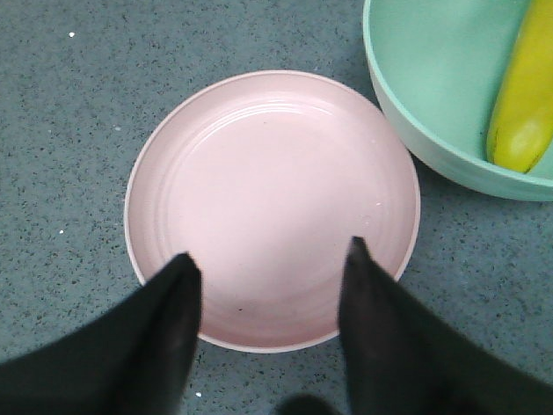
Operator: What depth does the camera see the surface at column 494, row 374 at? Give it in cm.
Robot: about 7.1 cm
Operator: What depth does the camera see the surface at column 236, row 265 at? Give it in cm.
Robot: about 29.7 cm
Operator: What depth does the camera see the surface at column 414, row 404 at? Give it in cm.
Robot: about 7.8 cm
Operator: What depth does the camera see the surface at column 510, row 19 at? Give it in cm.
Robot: about 31.3 cm
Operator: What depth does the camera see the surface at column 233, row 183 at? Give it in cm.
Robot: about 31.8 cm
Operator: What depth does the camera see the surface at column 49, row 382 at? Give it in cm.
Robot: about 6.4 cm
